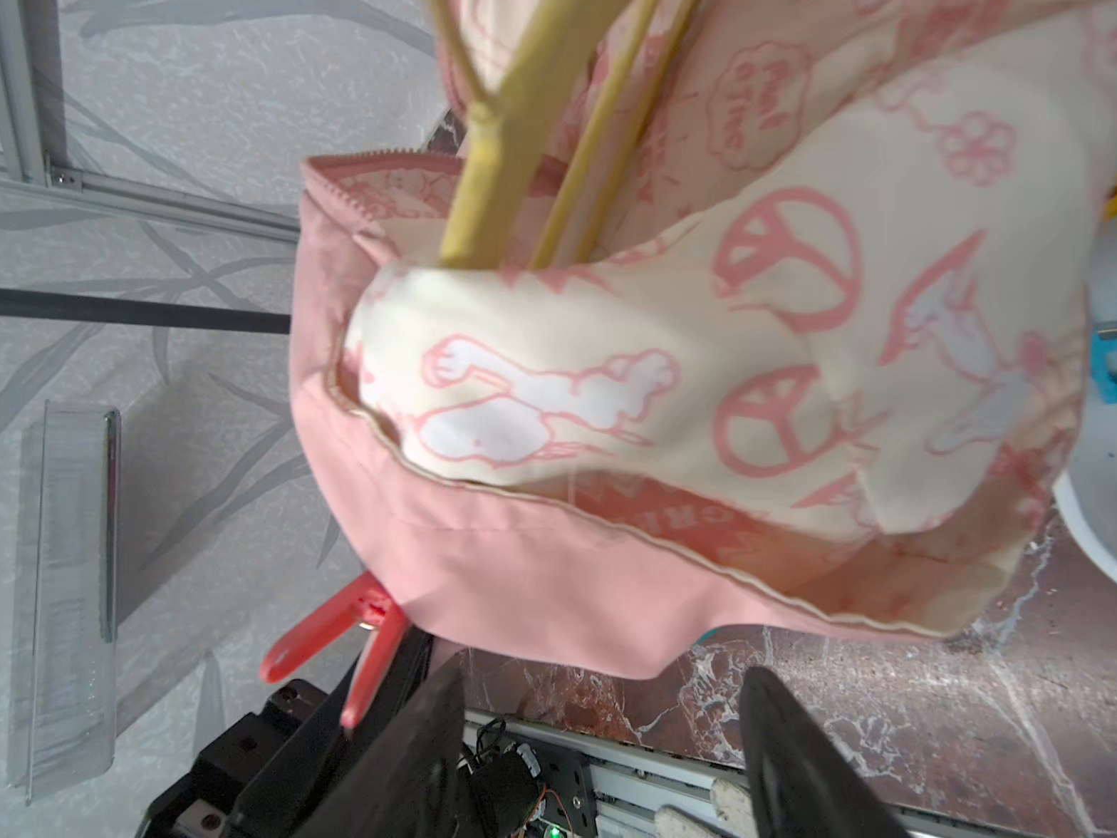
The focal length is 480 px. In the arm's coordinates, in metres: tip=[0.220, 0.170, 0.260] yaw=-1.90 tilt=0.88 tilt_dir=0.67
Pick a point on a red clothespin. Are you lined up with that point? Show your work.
Red clothespin: pixel (359, 604)
Spot straight below the gripper: (747, 601)
Error right in the picture ≈ -0.077 m
Error up in the picture ≈ -0.002 m
Picture right, in the arm's axes = (cos(yaw), sin(yaw)) = (cos(-1.90), sin(-1.90)) = (-0.323, -0.946)
Picture up, in the arm's axes = (-sin(yaw), cos(yaw)) = (0.946, -0.323)
Move = error right · picture right + error up · picture up = -0.077 · (-0.323, -0.946) + (-0.002) · (0.946, -0.323) = (0.023, 0.073) m
Target = tip + move = (0.220, 0.170) + (0.023, 0.073) = (0.243, 0.243) m
Length of the move = √(0.023² + 0.073²) = 0.077 m
Lined up (within 0.02 m)? 0.077 ≥ 0.02, so no
